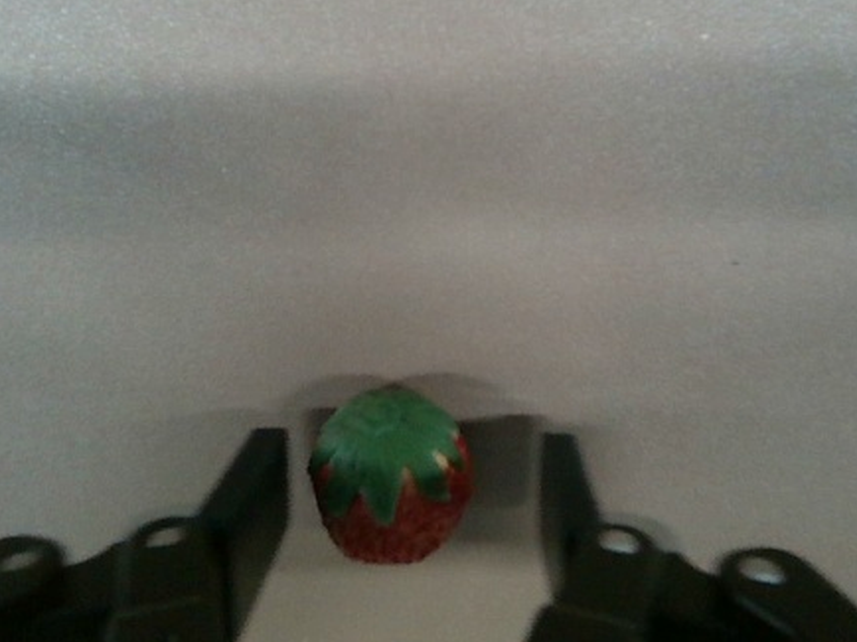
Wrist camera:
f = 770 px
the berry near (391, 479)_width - 30 mm.
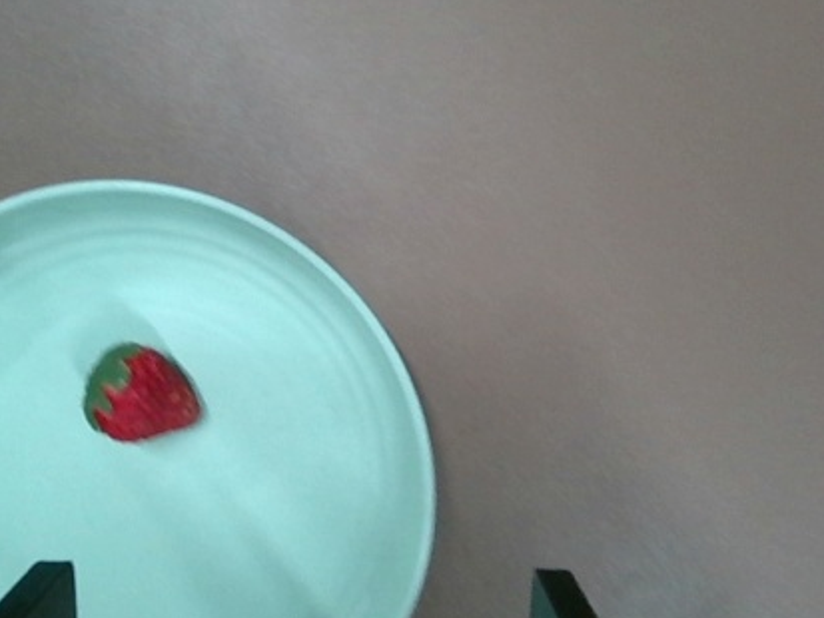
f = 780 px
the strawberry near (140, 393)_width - 33 mm.
